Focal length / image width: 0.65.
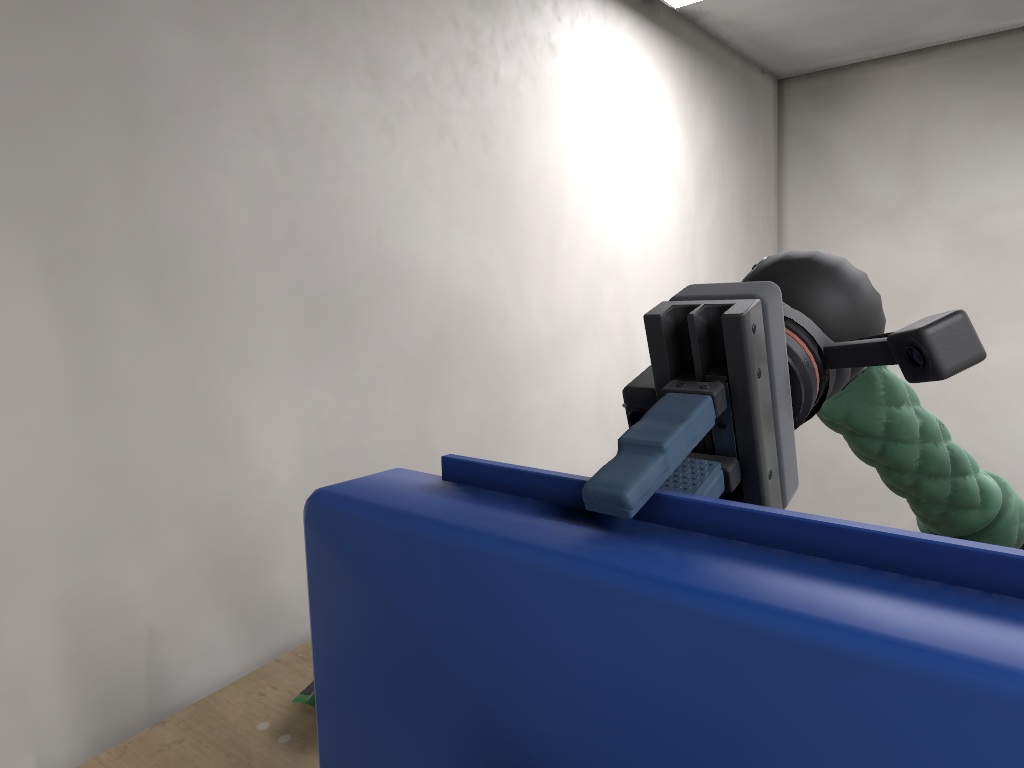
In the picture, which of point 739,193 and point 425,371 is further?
point 739,193

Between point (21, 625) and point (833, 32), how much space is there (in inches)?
92.97

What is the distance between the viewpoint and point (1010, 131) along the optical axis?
2.125 meters

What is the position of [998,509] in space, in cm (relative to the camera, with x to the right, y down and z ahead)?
(67.7, 17.5, 94.3)

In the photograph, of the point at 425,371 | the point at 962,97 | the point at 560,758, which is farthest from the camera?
the point at 962,97

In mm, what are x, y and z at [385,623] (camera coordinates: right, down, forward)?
(-54, 103, 290)

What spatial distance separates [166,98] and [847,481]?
2.557 metres

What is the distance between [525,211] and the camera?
129.0 centimetres

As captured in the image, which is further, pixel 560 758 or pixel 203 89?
pixel 203 89

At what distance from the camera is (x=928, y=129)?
2.251m

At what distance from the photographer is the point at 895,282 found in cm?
237.6

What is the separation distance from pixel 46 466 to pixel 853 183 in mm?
2538

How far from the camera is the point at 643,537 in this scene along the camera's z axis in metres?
0.241

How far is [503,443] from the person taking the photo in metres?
1.268

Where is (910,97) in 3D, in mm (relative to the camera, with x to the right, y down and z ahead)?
(1333, -958, 2267)

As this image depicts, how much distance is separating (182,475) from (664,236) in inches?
53.77

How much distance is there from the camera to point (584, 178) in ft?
4.771

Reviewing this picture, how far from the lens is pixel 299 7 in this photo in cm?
87.7

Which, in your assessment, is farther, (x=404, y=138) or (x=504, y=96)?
(x=504, y=96)

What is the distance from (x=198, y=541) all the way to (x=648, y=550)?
2.362 feet

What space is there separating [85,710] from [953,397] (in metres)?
2.559

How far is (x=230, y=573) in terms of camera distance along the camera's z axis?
0.836m

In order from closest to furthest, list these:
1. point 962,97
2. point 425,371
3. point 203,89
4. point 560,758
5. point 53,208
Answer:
point 560,758 < point 53,208 < point 203,89 < point 425,371 < point 962,97
